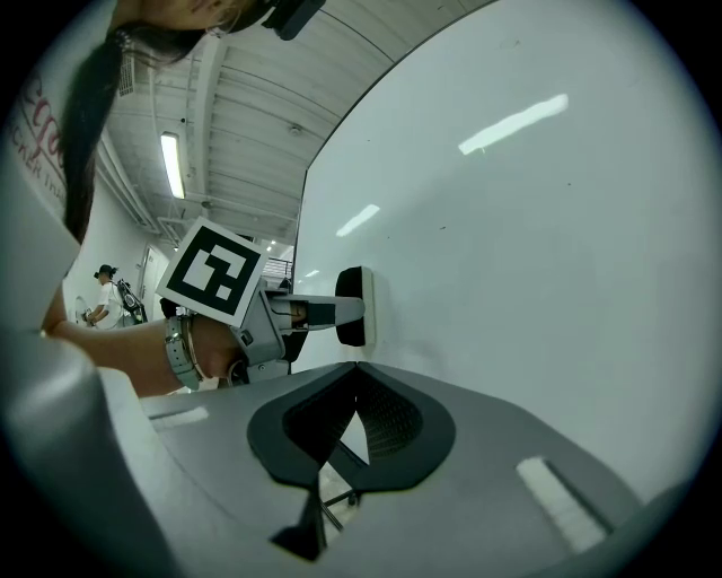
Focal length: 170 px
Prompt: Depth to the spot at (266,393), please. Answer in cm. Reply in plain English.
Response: From the lens, the spot at (266,393) is about 6.4 cm away.

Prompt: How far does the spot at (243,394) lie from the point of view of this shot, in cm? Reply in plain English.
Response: The spot at (243,394) has a depth from the camera of 6.0 cm.

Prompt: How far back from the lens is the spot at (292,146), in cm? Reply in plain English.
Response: The estimated depth of the spot at (292,146) from the camera is 149.1 cm.

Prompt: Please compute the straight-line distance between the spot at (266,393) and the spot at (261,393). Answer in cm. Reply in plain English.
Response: A straight line from the spot at (266,393) to the spot at (261,393) would be 0.3 cm long.

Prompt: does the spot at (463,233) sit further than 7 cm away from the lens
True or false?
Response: True

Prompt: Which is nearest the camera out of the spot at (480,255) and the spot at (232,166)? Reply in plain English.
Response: In the comparison between the spot at (480,255) and the spot at (232,166), the closer to the camera is the spot at (480,255).

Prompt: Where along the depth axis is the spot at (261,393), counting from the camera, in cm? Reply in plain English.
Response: The distance between the camera and the spot at (261,393) comes out to 6.3 cm.

